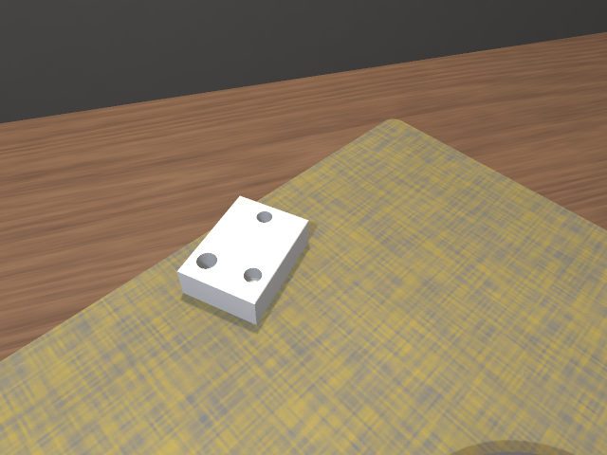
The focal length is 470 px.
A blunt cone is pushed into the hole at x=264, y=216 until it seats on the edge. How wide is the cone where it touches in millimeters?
11

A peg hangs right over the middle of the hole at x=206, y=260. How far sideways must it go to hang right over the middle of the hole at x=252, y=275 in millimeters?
33

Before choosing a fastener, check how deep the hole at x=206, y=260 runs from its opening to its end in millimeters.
14

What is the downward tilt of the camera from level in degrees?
47

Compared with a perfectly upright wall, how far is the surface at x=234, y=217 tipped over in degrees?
90

